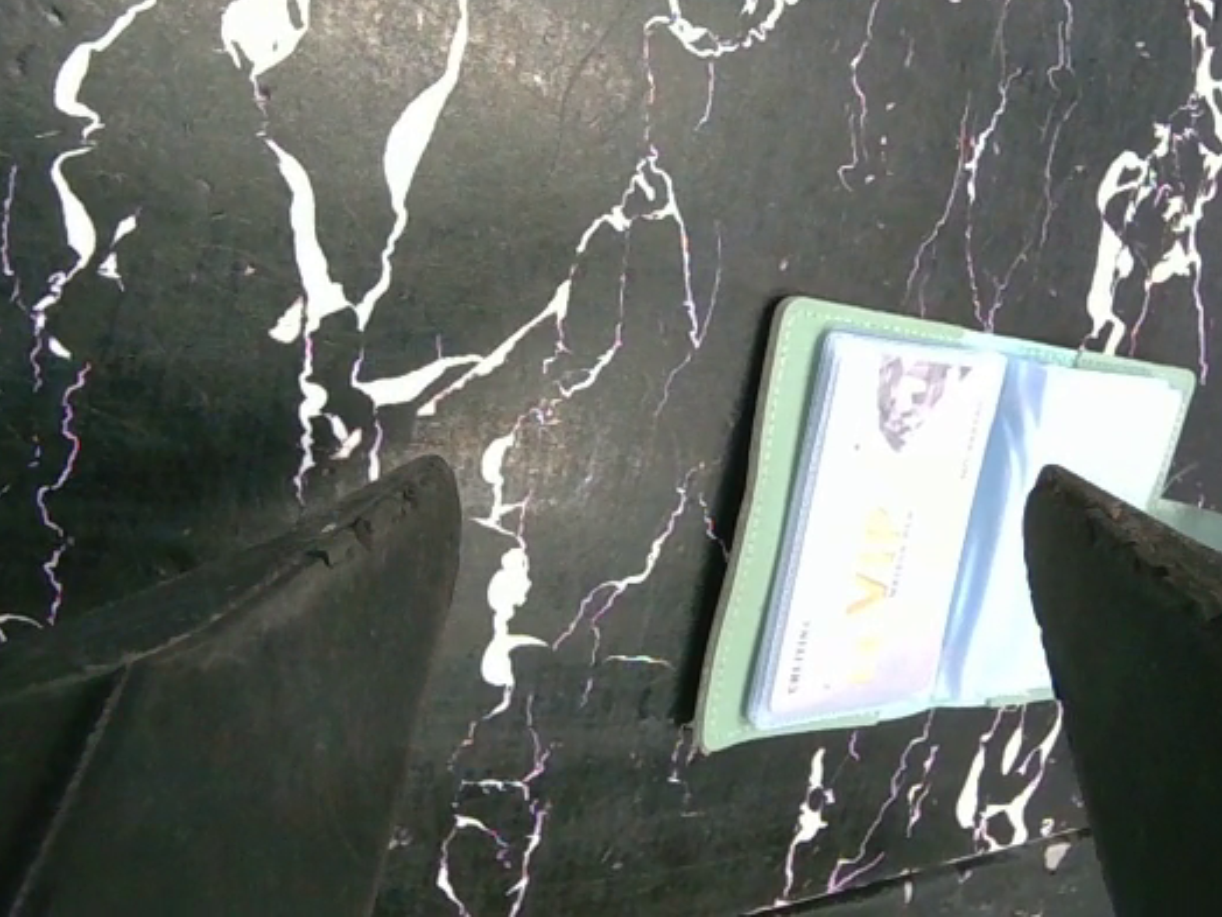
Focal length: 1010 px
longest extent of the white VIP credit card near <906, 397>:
91 mm.
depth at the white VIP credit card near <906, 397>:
235 mm.
